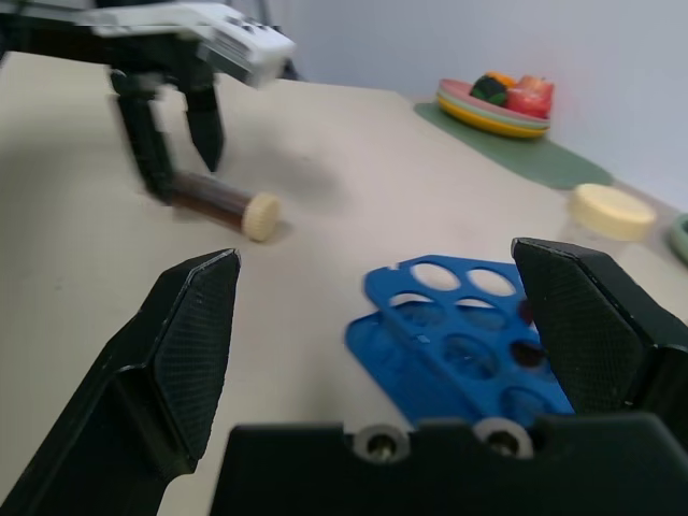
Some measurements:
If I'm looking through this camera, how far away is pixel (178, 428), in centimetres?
6.6 centimetres.

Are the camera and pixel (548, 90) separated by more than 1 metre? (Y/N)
N.

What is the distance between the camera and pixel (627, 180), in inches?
23.6 inches.

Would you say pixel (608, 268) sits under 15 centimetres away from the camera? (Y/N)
Y.

